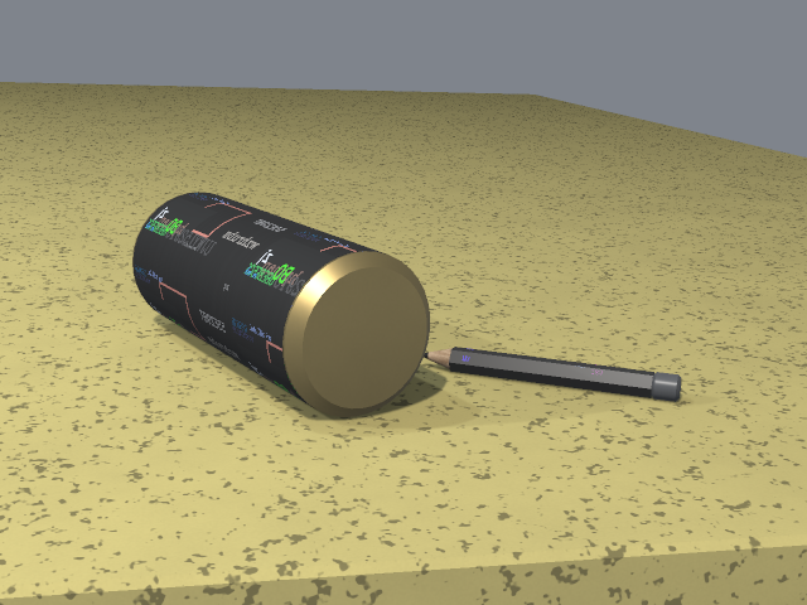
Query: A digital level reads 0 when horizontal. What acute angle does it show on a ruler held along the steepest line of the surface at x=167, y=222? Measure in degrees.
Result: 46°
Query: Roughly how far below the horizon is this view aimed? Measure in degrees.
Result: 14°
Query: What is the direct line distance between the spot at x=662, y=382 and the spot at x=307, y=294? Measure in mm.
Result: 127 mm
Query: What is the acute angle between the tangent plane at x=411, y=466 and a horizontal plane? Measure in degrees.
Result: 0°
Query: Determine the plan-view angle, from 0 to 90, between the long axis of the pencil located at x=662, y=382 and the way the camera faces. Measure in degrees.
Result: 72°
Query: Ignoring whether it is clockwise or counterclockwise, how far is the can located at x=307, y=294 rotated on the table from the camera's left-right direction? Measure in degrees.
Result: 57°
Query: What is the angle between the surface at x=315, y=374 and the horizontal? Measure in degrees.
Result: 89°
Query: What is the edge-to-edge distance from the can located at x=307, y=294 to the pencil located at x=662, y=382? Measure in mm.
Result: 25 mm
